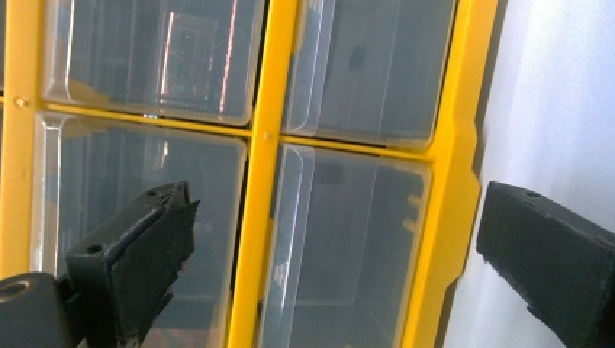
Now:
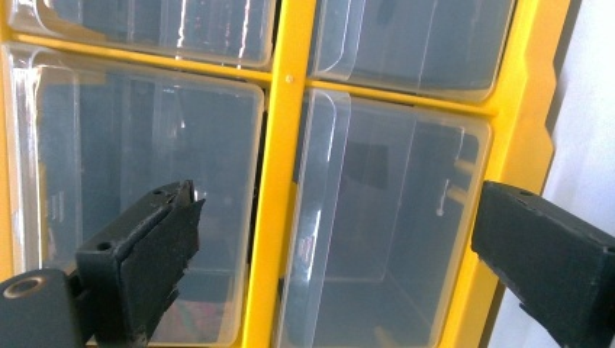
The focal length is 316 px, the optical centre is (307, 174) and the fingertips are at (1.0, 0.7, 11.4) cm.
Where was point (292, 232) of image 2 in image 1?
[269, 261]
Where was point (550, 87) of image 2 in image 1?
[472, 140]
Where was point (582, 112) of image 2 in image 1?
[497, 159]
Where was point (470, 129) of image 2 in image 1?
[416, 172]
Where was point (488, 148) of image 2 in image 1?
[429, 187]
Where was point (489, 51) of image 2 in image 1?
[427, 107]
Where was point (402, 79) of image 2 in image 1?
[361, 131]
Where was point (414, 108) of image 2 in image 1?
[371, 156]
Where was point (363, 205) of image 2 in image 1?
[335, 234]
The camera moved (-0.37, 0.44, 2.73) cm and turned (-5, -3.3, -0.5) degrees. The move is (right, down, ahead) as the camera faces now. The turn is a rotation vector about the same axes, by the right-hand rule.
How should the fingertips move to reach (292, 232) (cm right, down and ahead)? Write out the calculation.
In image 1: (269, 261)
Lens distortion: small
Without the rotation = (269, 261) rotated by (5, 3.3, 0.5) degrees = (287, 231)
Shift in x = 287 - 292 = -5 px, too small to triangulate
Depth by eye ~ 12.8 cm
Right of the camera = (x - centre x) * depth / focal length = (292 - 307) * 12.8 / 316 = -0.6 cm
Down from the camera = (y - centre y) * depth / focal length = (232 - 174) * 12.8 / 316 = 2.3 cm
Offset = (right, down, depth) - fingertips = (-0.6, 2.3, 12.8) - (1.0, 0.7, 11.4) = (-1.6, 1.6, 1.4) cm
Between the fingers? no
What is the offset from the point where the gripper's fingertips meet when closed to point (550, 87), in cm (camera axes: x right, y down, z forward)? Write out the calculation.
In image 1: (472, 140)
Lens distortion: small
Without the rotation = (472, 140) rotated by (5, 3.3, 0.5) degrees = (499, 112)
Shift in x = 499 - 550 = -51 px
Pixels from centre = 499 - 307 = 192 px
Depth = (focal length * move right - pixels from centre * move ahead) / shift = (316 * (-0.37) - 192 * 2.73) / (-51) = (-116.92 - 524.16) / (-51) = -641.08 / (-51) = 12.6 cm
Right of the camera = (x - centre x) * depth / focal length = (550 - 307) * 12.6 / 316 = 9.7 cm
Down from the camera = (y - centre y) * depth / focal length = (87 - 174) * 12.6 / 316 = -3.5 cm
Offset = (right, down, depth) - fingertips = (9.7, -3.5, 12.6) - (1.0, 0.7, 11.4) = (8.7, -4.2, 1.2) cm
Between the fingers? no
